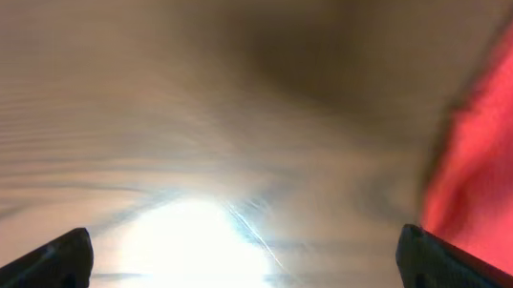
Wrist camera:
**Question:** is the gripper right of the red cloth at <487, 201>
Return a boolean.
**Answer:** False

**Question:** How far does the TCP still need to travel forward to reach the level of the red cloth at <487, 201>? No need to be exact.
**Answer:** 0.10 m along the approach axis.

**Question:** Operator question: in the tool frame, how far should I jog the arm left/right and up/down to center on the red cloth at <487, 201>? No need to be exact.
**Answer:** Go 0.17 m right and 0.05 m down.

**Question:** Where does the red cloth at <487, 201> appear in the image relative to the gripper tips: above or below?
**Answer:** The red cloth at <487, 201> appears above the gripper tips in the image.

